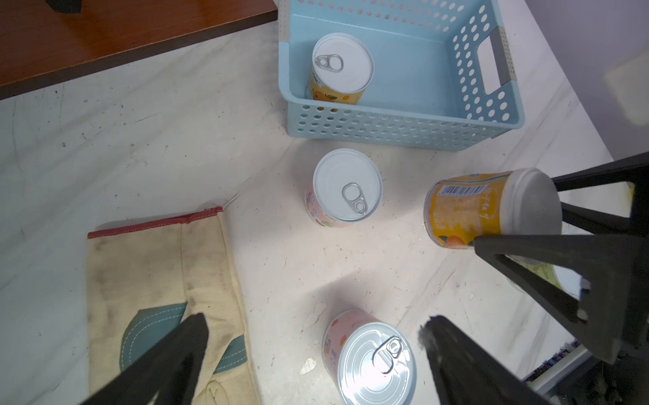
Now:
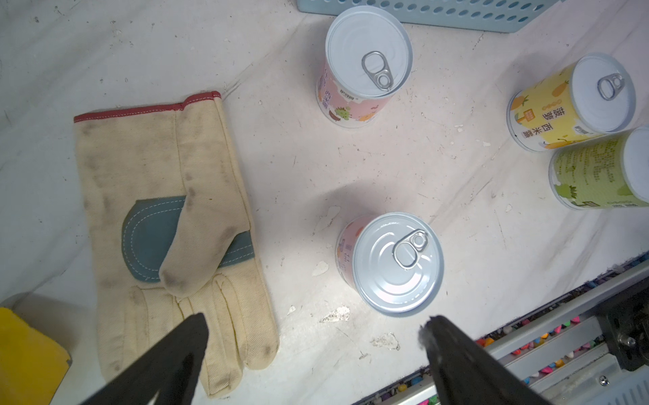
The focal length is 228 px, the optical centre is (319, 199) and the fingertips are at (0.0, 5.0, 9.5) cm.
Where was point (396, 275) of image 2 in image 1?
[375, 382]
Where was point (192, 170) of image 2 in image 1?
[193, 280]
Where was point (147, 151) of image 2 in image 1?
[153, 262]
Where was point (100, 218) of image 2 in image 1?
[102, 330]
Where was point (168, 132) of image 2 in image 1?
[173, 244]
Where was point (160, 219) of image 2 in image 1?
[159, 328]
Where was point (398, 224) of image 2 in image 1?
[376, 332]
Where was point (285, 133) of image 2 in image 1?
[277, 237]
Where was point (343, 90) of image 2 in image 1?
[327, 214]
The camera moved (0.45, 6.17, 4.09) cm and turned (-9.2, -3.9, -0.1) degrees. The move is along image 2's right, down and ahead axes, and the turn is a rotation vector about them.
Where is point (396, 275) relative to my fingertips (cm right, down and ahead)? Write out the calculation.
In image 1: (375, 382)
Lens distortion: small, but non-square pixels can throw off triangulation
Depth by eye ≈ 17.4 cm
Right of the camera ≈ 5.9 cm
Down from the camera ≈ 5.4 cm
Offset = (right, down, depth) - fingertips = (5.9, 5.4, 17.4) - (0.0, 5.0, 9.5) = (5.9, 0.4, 7.9) cm
If I closed now, would that point be between the fingertips? no
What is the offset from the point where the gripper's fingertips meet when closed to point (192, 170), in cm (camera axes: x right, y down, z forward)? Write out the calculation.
In image 1: (193, 280)
Lens distortion: small, but non-square pixels can throw off triangulation
Depth by eye ≈ 20.6 cm
Right of the camera ≈ -11.4 cm
Down from the camera ≈ -2.4 cm
Offset = (right, down, depth) - fingertips = (-11.4, -2.4, 20.6) - (0.0, 5.0, 9.5) = (-11.4, -7.4, 11.1) cm
If I closed now, would that point be between the fingertips? no
